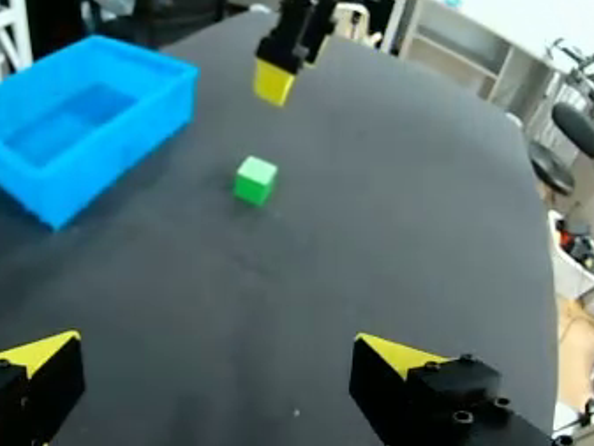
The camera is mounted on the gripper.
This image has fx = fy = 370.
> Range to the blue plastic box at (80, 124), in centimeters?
roughly 36.6 cm
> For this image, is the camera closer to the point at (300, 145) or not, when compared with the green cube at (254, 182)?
no
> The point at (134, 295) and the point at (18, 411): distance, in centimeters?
roughly 21.1 cm
